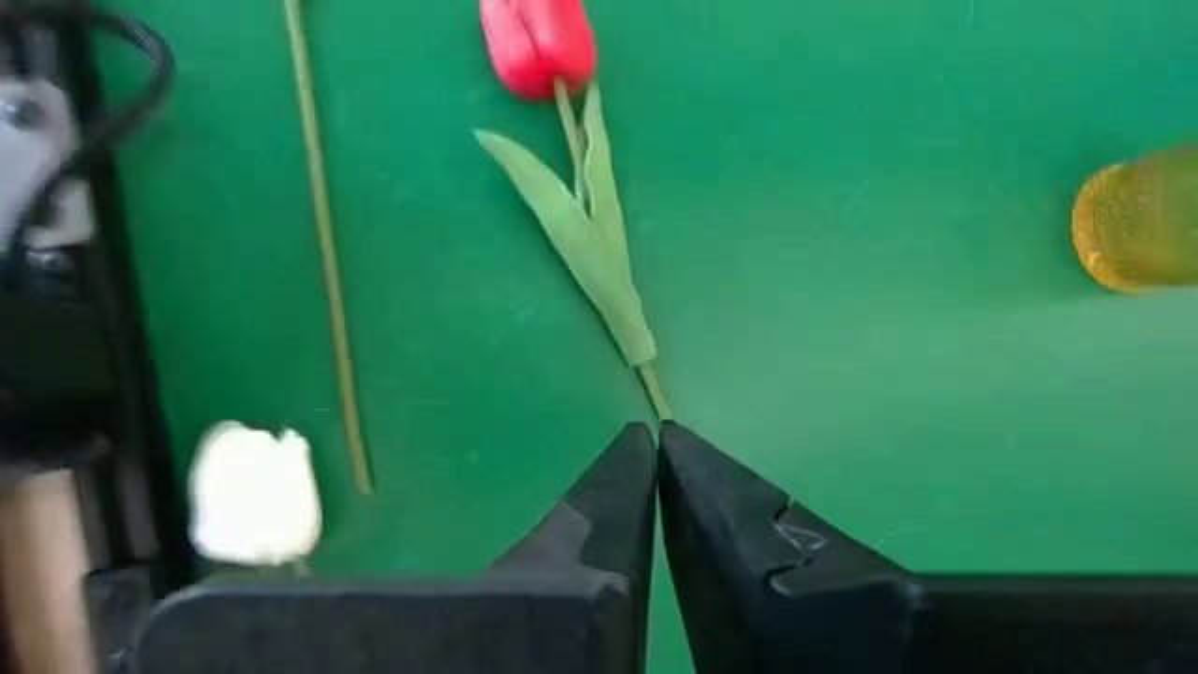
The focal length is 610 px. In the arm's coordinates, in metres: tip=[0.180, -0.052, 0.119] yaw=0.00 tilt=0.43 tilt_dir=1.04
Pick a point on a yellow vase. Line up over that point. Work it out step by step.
Yellow vase: pixel (1137, 199)
Spot straight below the gripper: (558, 399)
Error right in the image ≈ 0.243 m
Error up in the image ≈ 0.083 m
Image right, in the arm's axes = (cos(yaw), sin(yaw)) = (cos(0.00), sin(0.00)) = (1.000, 0.000)
Image up, in the arm's axes = (-sin(yaw), cos(yaw)) = (0.000, 1.000)
Move = error right * image right + error up * image up = 0.243 * (1.000, 0.000) + 0.083 * (0.000, 1.000) = (0.243, 0.083) m
Goal = tip + move = (0.180, -0.052) + (0.243, 0.083) = (0.423, 0.031) m
Length of the move = sqrt(0.243^2 + 0.083^2) = 0.257 m
Lined up to begin with (within 0.02 m)? 0.257 >= 0.02, so no
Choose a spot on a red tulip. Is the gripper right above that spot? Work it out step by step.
Red tulip: pixel (538, 29)
Spot straight below the gripper: (558, 399)
Error right in the image ≈ -0.010 m
Error up in the image ≈ 0.133 m
Image right, in the arm's axes = (cos(yaw), sin(yaw)) = (cos(0.00), sin(0.00)) = (1.000, 0.000)
Image up, in the arm's axes = (-sin(yaw), cos(yaw)) = (0.000, 1.000)
Move = error right * image right + error up * image up = -0.010 * (1.000, 0.000) + 0.133 * (0.000, 1.000) = (-0.010, 0.133) m
Goal = tip + move = (0.180, -0.052) + (-0.010, 0.133) = (0.170, 0.081) m
Length of the move = sqrt((-0.010)^2 + 0.133^2) = 0.133 m
Lined up (within 0.02 m)? 0.133 >= 0.02, so no
